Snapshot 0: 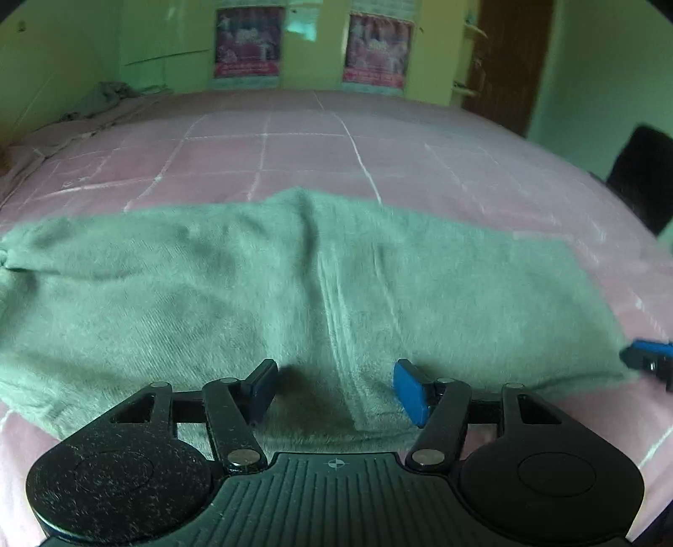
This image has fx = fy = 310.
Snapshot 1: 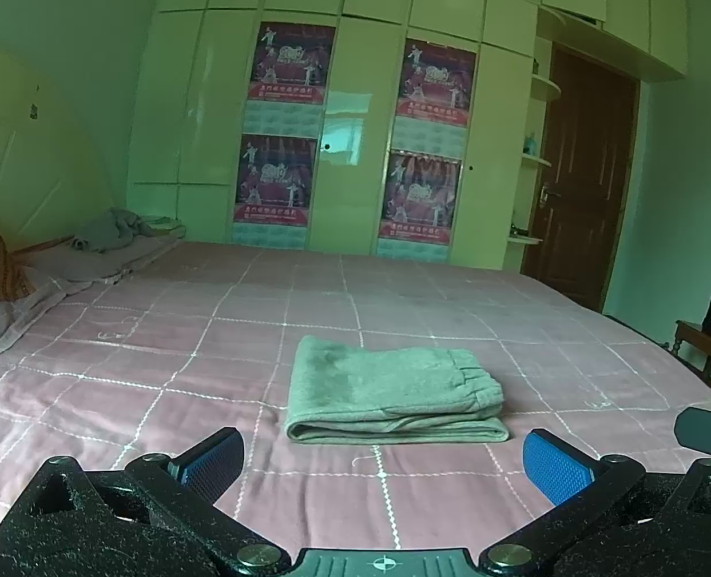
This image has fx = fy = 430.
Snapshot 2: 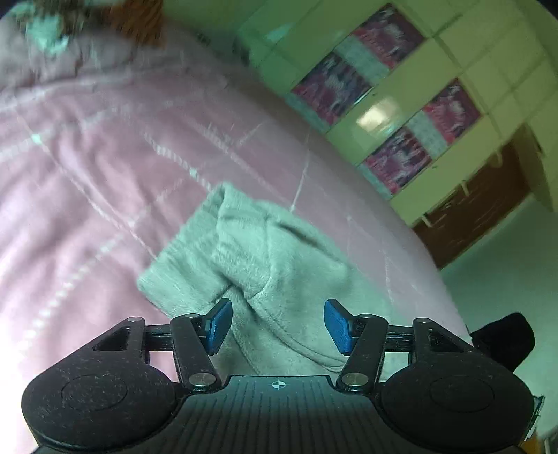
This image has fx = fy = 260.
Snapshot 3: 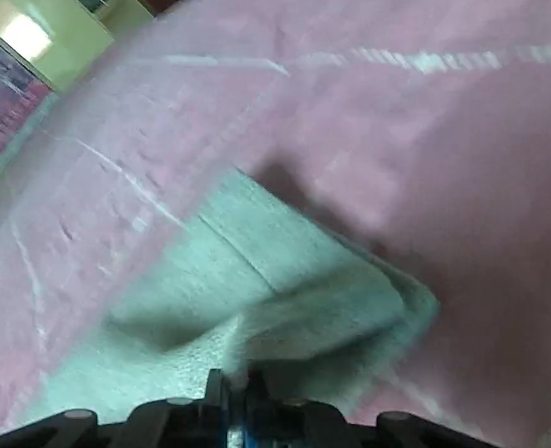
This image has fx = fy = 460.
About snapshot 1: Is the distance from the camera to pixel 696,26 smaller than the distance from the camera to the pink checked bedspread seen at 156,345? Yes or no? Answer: no
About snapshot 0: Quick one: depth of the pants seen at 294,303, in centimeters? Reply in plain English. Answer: Looks like 18.3 cm.
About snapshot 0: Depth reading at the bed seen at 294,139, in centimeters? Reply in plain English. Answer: It's 47.2 cm away.
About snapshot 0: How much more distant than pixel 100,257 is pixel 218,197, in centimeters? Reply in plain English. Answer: Pixel 218,197 is 10.9 cm farther back.
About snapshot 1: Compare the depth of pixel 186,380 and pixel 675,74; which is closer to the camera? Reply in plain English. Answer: Pixel 186,380 is nearer.
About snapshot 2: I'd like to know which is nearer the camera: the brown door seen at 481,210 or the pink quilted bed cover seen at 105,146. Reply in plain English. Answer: The closer one is the pink quilted bed cover.
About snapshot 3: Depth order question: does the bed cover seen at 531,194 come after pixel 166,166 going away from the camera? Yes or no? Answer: no
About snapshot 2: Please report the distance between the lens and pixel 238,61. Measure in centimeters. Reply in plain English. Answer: About 91.6 cm from the camera.
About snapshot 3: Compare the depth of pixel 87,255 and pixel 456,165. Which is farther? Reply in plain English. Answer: Pixel 87,255, I'd say.
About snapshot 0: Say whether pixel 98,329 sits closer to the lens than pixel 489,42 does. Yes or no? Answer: yes
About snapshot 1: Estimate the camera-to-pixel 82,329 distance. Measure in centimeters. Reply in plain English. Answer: About 83.6 cm from the camera.
